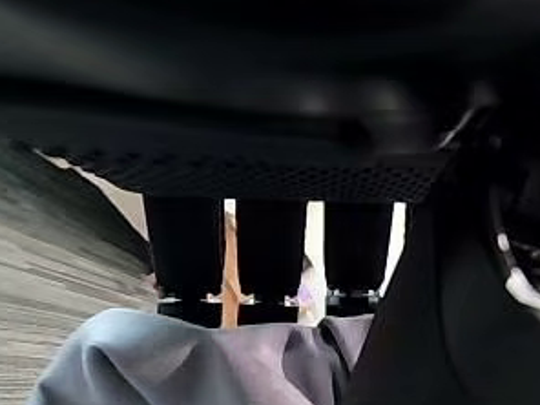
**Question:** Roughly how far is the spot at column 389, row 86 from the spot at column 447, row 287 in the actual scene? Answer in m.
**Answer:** 0.026 m

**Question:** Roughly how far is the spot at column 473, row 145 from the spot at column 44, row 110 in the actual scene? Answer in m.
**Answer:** 0.053 m

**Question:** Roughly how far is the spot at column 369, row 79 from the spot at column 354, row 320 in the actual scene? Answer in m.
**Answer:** 0.072 m

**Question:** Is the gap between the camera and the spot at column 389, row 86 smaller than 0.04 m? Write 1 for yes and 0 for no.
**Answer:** 0

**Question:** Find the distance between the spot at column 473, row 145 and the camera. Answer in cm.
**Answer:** 7.2 cm

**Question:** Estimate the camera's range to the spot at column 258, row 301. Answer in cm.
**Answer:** 14.6 cm

